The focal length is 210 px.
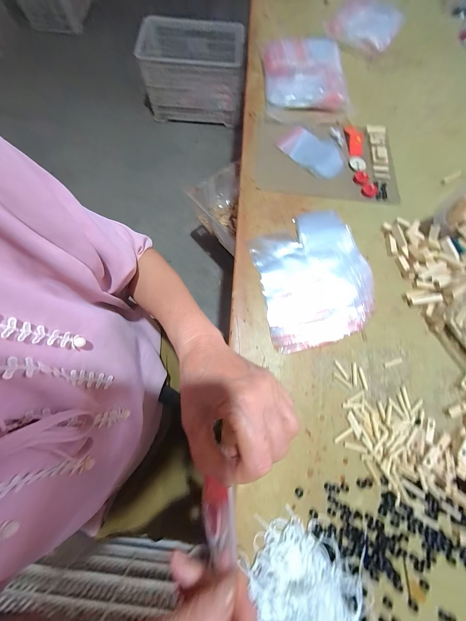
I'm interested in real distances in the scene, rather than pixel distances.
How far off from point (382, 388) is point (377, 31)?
98.0cm

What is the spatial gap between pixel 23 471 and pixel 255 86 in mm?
807

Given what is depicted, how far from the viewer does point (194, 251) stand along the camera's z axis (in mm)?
1224

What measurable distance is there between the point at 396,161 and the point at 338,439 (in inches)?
24.57

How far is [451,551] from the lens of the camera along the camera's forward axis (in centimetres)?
25.2

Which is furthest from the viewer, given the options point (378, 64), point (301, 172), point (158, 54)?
point (158, 54)

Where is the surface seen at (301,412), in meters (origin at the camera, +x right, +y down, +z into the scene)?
(0.096, 0.143, 0.293)

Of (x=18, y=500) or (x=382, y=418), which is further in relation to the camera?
(x=382, y=418)

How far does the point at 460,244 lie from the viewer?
346mm

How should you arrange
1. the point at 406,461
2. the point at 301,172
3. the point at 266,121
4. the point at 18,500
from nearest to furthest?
1. the point at 18,500
2. the point at 406,461
3. the point at 301,172
4. the point at 266,121

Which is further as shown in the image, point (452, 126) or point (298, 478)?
point (452, 126)

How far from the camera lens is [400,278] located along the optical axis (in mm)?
362

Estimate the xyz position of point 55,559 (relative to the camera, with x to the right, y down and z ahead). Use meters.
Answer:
(-0.417, 0.584, 0.488)

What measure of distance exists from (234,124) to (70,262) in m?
1.971

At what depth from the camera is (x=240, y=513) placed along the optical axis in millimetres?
254

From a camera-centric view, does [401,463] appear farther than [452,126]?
No

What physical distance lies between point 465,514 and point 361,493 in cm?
12.4

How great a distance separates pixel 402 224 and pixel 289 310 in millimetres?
277

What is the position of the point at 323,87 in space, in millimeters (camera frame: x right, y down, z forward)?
(204, -505, 470)

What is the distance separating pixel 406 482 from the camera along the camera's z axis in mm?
266

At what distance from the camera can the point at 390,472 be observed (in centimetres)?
27.0

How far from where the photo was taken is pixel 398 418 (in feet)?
0.945

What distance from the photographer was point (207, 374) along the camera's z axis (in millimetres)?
177
